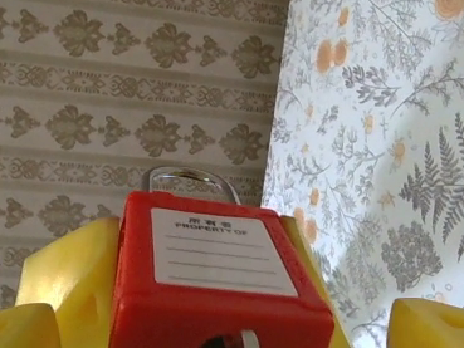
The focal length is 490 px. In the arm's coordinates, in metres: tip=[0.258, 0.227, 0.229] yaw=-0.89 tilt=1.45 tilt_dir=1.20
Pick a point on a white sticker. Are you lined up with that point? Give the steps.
White sticker: at (204, 250)
Going straight down, the gripper lands at: (223, 323)
Offset right in the picture ~ 0.002 m
Offset up in the picture ~ 0.014 m
Picture right, in the arm's axes = (cos(yaw), sin(yaw)) = (cos(-0.89), sin(-0.89)) = (0.629, -0.777)
Picture up, in the arm's axes = (-sin(yaw), cos(yaw)) = (0.777, 0.629)
Move = offset right * picture right + offset up * picture up = 0.002 * (0.629, -0.777) + 0.014 * (0.777, 0.629) = (0.012, 0.007) m
Goal = tip + move = (0.258, 0.227) + (0.012, 0.007) = (0.270, 0.234) m
Distance to move = sqrt(0.012**2 + 0.007**2) = 0.014 m
Lined up (within 0.02 m)? 0.014 < 0.02, so yes
